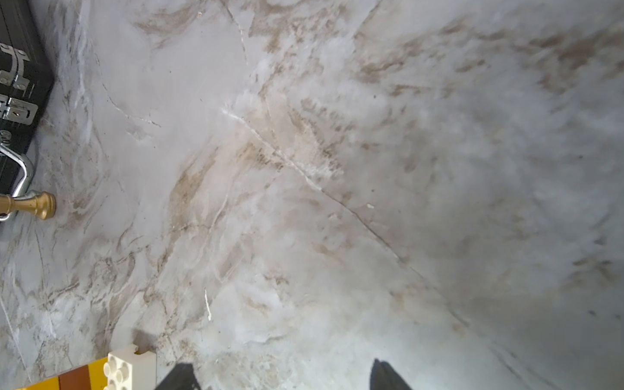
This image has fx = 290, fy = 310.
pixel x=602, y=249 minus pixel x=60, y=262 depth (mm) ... -178
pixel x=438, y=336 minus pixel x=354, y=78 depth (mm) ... -24
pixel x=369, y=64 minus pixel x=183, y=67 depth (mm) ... -62
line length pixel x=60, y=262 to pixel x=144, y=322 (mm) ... 157
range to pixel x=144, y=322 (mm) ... 208
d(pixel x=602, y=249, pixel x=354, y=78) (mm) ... 108
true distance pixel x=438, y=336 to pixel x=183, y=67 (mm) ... 214
